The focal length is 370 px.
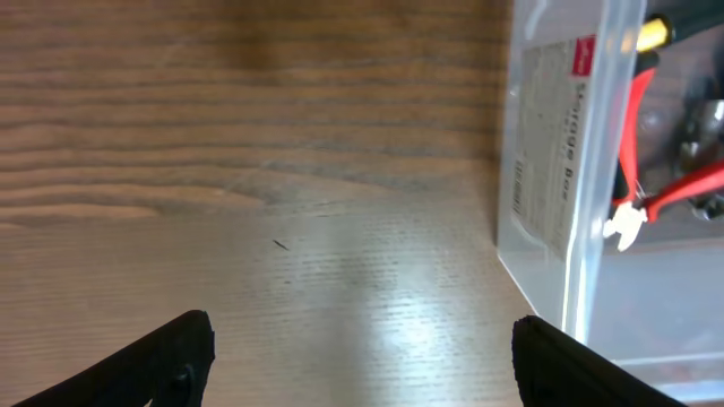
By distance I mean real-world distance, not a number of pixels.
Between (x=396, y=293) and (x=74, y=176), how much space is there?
194 millimetres

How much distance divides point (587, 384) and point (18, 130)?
0.260m

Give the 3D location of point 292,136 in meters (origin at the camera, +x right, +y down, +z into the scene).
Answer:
(-0.039, -0.037, 0.198)

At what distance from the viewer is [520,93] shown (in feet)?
0.611

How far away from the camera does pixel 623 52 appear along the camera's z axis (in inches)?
3.97

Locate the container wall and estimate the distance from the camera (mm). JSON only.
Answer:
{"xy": [556, 170], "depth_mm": 136}

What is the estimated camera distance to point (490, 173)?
211mm

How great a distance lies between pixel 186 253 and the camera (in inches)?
8.46

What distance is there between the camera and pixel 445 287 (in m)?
0.233

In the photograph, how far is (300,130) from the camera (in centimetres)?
19.7

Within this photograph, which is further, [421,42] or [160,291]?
[160,291]

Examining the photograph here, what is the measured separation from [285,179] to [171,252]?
0.082 meters

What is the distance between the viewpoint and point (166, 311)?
226 mm

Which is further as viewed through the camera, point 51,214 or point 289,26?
point 51,214

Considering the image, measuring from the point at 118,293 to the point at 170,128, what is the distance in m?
0.109

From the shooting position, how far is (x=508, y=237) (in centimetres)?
21.3

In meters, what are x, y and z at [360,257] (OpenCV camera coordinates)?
(-0.002, 0.032, 0.223)

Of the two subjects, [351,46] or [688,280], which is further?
[688,280]

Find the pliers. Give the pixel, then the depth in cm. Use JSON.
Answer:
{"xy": [634, 124], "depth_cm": 19.2}
